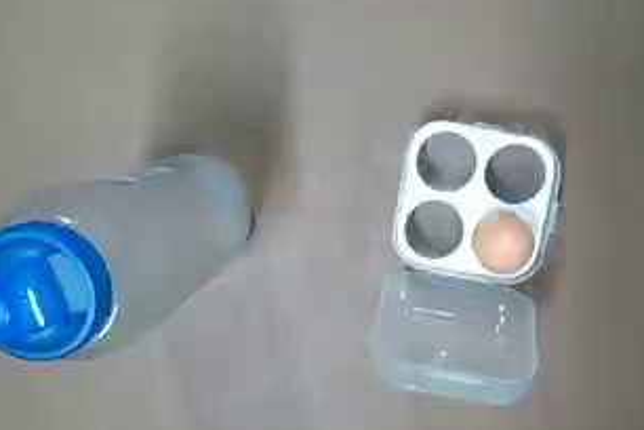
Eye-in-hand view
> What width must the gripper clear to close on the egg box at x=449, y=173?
That'd be about 0.095 m.
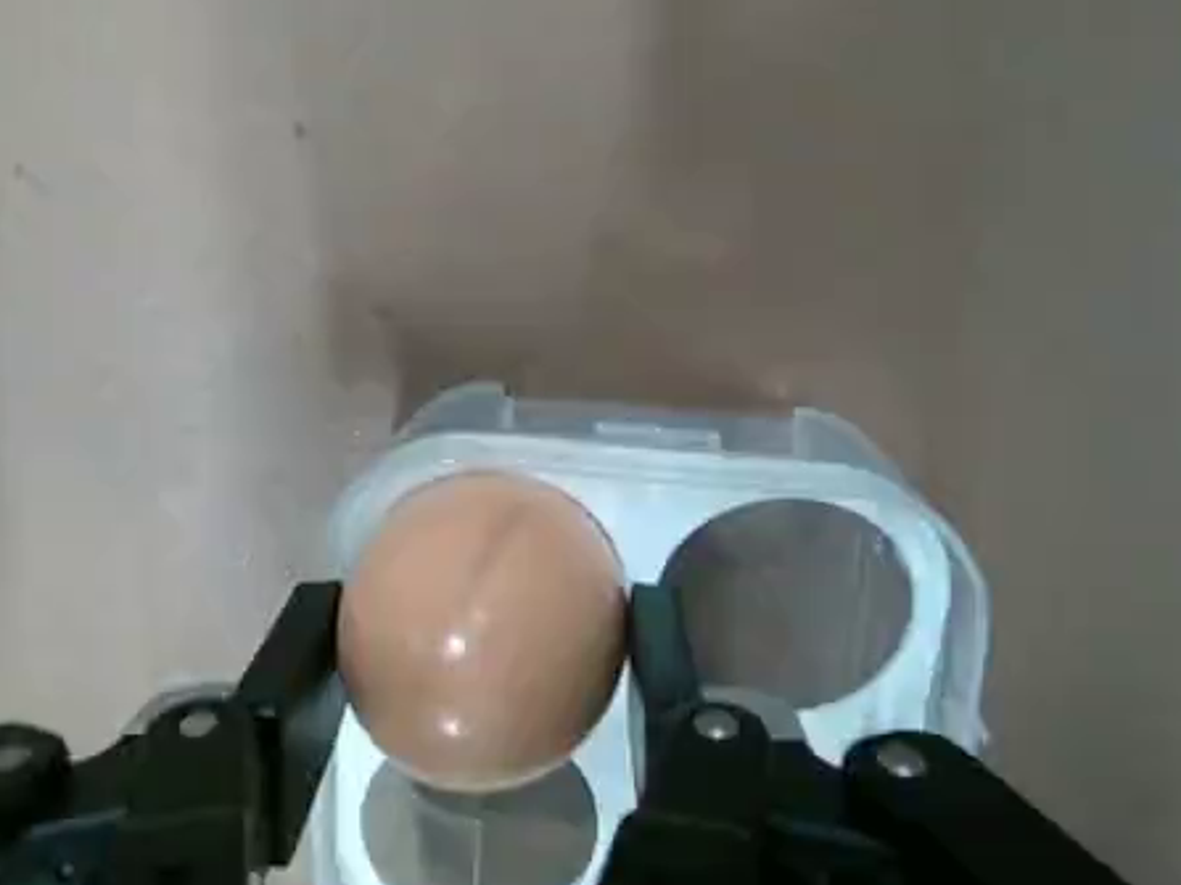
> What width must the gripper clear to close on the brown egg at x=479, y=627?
That'd be about 0.038 m.
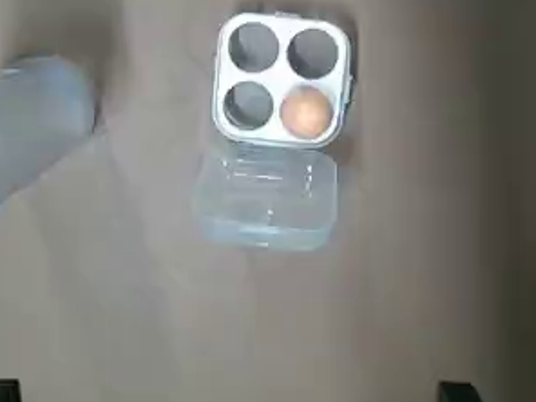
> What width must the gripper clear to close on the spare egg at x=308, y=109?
That'd be about 0.038 m.
